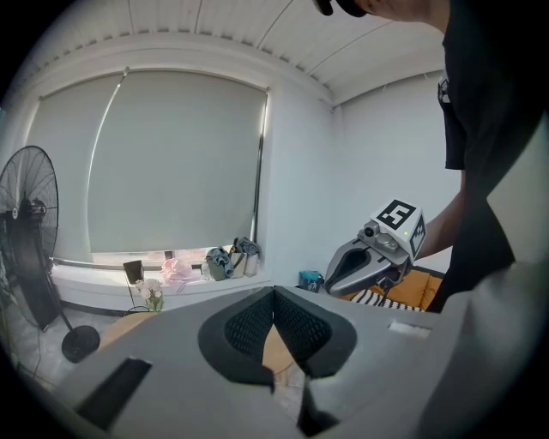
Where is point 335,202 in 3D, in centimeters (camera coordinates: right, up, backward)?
(88.5, 24.4, -175.2)

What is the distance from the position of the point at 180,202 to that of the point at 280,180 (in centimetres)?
101.3

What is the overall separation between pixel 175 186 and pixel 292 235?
1314mm

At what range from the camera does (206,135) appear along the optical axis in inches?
42.59

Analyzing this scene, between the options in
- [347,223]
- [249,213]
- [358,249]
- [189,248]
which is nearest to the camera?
[358,249]

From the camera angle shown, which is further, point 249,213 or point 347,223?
point 347,223

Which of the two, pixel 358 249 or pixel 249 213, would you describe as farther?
pixel 249 213

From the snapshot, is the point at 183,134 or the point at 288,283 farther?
the point at 288,283

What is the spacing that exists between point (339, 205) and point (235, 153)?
149.0 centimetres

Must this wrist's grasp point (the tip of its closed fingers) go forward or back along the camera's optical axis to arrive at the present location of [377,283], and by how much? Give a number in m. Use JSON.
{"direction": "forward", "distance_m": 0.075}

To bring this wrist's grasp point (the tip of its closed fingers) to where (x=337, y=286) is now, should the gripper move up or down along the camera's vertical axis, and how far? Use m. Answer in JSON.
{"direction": "down", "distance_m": 0.047}

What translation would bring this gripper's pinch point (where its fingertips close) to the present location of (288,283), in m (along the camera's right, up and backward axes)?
(0.171, -0.749, -1.412)

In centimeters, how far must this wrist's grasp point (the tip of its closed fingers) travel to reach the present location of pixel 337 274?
13.5

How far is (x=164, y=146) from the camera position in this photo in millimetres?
898

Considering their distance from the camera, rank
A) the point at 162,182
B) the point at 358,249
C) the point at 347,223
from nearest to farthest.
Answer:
the point at 358,249, the point at 162,182, the point at 347,223

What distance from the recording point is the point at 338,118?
62.07 inches

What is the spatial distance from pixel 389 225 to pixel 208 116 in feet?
5.390

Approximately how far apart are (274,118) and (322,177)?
0.921m

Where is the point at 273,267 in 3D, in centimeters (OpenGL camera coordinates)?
(-1.3, -53.2, -137.1)

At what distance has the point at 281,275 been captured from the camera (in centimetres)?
145.2

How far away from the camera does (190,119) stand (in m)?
0.962

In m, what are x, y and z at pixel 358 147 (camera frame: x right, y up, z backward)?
(1.122, 0.964, -1.427)

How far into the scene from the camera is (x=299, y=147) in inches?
54.03

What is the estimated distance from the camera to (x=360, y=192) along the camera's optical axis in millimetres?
1452

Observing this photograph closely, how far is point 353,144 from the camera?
1.468m

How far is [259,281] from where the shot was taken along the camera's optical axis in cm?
130.2

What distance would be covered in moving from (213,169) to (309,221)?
123.1cm
